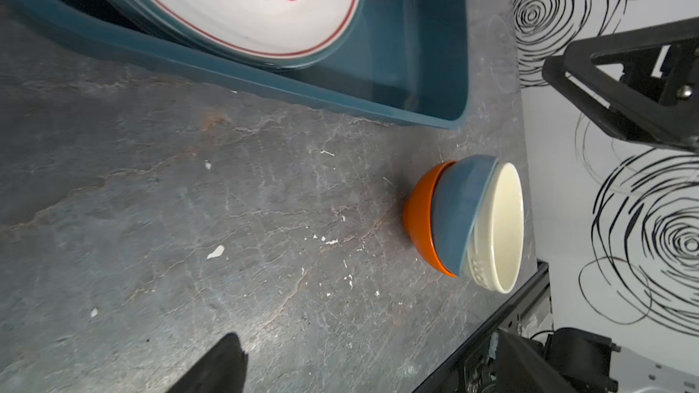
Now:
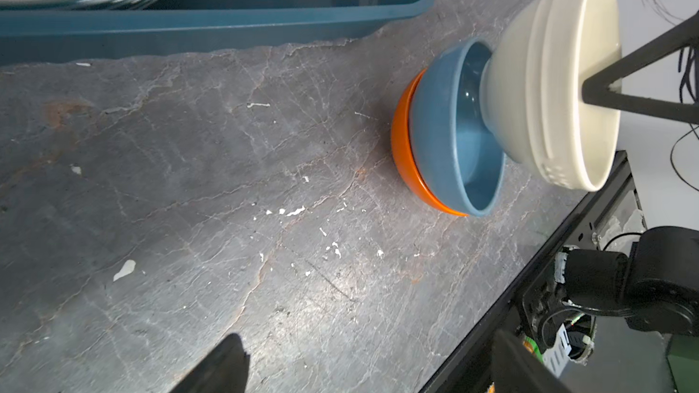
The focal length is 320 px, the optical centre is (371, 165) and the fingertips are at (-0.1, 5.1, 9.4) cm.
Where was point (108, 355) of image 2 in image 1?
[187, 318]
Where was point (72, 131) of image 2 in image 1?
[213, 136]
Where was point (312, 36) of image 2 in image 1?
[374, 118]
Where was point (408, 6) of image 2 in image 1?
[444, 121]
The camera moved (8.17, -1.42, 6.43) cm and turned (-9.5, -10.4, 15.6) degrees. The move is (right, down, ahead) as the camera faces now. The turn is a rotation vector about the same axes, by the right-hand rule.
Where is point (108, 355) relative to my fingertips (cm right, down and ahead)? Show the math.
Match in image 1: (187, 318)
Lens distortion: small
Without the rotation = (187, 318) rotated by (9.5, 10.4, -15.6) degrees = (300, 280)
Shift in x = 300 - 108 = 192 px
Pixels from centre = 300 - 371 = -71 px
Depth = (focal length * move right - pixels from centre * move ahead) / shift = (320 * 8.17 - (-71) * 6.43) / 192 = (2614.4 - (-456.53)) / 192 = 3070.93 / 192 = 16.0 cm
Right of the camera: about -13.2 cm
Down from the camera: about 8.9 cm
From the fingertips = (right, down, depth) - fingertips = (-13.2, 8.9, 16.0) - (-0.1, 5.1, 9.4) = (-13.1, 3.8, 6.6) cm
Between the fingers? no
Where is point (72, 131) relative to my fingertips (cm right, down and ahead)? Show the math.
Match in image 1: (213, 136)
Lens distortion: small
Without the rotation = (213, 136) rotated by (9.5, 10.4, -15.6) degrees = (269, 120)
Shift in x = 269 - 72 = 197 px
Pixels from centre = 269 - 371 = -102 px
Depth = (focal length * move right - pixels from centre * move ahead) / shift = (320 * 8.17 - (-102) * 6.43) / 197 = (2614.4 - (-655.86)) / 197 = 3270.26 / 197 = 16.6 cm
Right of the camera = (x - centre x) * depth / focal length = (72 - 371) * 16.6 / 320 = -15.5 cm
Down from the camera = (y - centre y) * depth / focal length = (131 - 165) * 16.6 / 320 = -1.8 cm
From the fingertips = (right, down, depth) - fingertips = (-15.5, -1.8, 16.6) - (-0.1, 5.1, 9.4) = (-15.4, -6.9, 7.2) cm
Between the fingers? no
